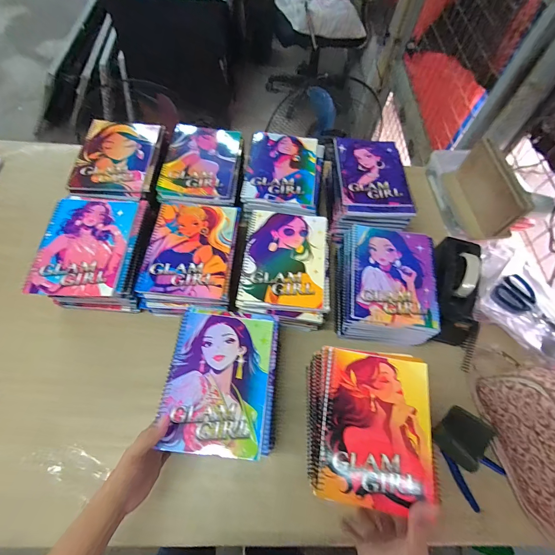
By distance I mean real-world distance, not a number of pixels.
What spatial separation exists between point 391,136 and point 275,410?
166.8 cm

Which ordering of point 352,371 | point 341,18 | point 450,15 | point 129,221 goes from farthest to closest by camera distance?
point 341,18 → point 450,15 → point 129,221 → point 352,371

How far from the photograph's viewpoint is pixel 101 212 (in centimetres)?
59.2

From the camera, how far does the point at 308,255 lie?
576mm

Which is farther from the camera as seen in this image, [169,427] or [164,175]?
[164,175]

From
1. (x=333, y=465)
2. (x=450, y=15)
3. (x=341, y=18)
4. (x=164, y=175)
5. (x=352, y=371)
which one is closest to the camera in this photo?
(x=333, y=465)

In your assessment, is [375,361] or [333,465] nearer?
[333,465]

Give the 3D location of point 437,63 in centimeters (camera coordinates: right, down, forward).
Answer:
(64.5, -86.2, 123.5)

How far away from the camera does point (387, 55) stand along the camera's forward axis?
1727 millimetres

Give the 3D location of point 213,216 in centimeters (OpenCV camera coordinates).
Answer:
(-12.6, -12.1, 60.5)

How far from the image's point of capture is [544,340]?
26.54 inches

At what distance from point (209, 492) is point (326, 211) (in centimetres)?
63.9

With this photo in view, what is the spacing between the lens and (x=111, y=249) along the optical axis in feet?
1.829

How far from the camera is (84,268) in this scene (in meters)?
0.539

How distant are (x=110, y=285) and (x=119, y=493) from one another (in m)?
0.306

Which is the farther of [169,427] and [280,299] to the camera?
[280,299]

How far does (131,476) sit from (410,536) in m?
0.347

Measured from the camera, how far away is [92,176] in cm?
64.1

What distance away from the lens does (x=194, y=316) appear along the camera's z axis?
0.502 metres

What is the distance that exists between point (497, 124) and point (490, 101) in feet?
0.212

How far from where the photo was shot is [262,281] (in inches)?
21.45

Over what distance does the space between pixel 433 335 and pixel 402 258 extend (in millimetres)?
150

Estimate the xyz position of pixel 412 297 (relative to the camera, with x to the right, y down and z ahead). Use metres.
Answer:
(0.240, 0.036, 0.547)
